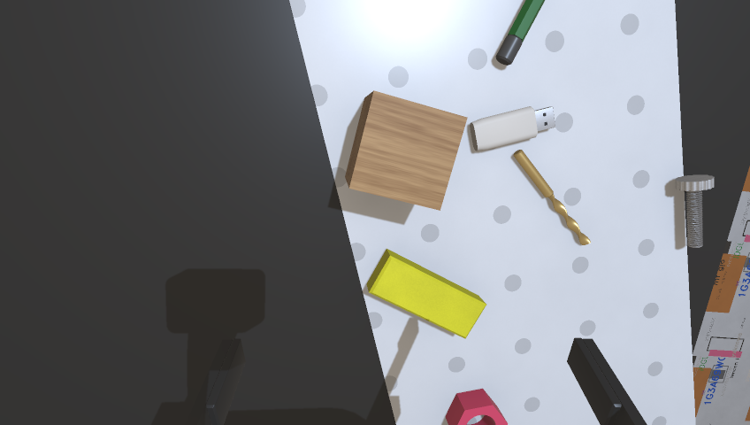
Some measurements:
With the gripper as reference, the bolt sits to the right.
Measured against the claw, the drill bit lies right.
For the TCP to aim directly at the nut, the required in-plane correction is 2.1 in to the right and 5.2 in down.
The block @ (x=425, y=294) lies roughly 4.4 in from the fingertips.
